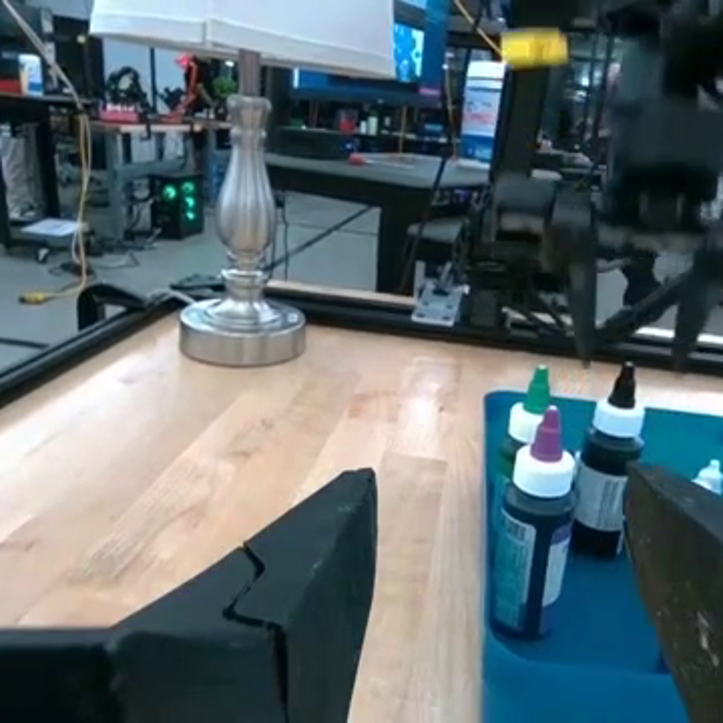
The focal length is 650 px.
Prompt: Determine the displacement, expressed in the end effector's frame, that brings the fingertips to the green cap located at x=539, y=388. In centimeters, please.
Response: right: 4.5 centimeters, down: 7.5 centimeters, forward: 23.1 centimeters

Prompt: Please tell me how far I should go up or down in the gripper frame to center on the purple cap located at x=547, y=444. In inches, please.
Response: down: 3.3 inches

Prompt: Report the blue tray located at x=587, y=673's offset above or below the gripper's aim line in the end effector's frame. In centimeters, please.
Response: down: 12.8 centimeters

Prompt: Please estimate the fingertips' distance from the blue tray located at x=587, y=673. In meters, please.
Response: 0.160 meters

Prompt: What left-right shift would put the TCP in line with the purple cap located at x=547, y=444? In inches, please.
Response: right: 1.6 inches

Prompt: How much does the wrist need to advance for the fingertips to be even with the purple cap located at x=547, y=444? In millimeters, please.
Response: 180 millimeters

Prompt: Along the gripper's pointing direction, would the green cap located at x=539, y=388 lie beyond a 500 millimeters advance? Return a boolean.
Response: false

